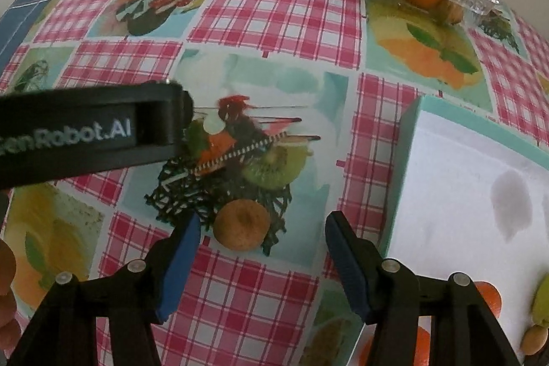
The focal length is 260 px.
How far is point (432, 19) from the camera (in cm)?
17.7
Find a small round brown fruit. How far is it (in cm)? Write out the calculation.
Position in the image: (241, 224)
Opposite edges: (229, 249), (253, 200)
Apparent size = sqrt((253 - 229)**2 + (249 - 200)**2) = 55 px
Real size ~ 2.5 cm
Distance from the camera = focal length * real size / apparent size = 260 * 2.5 / 55 = 11.8 cm
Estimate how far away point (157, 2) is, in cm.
19.7
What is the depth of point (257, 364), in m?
0.102
